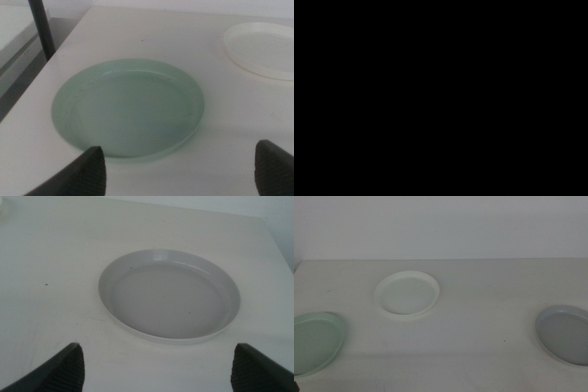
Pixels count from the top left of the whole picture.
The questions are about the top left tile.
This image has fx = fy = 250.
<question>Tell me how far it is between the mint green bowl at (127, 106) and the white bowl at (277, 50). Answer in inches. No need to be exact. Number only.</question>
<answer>12</answer>
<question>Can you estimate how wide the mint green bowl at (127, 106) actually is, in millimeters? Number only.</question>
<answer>186</answer>
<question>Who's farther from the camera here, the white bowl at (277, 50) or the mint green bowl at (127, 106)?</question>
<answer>white bowl</answer>
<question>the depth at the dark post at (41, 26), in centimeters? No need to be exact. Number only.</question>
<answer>38</answer>
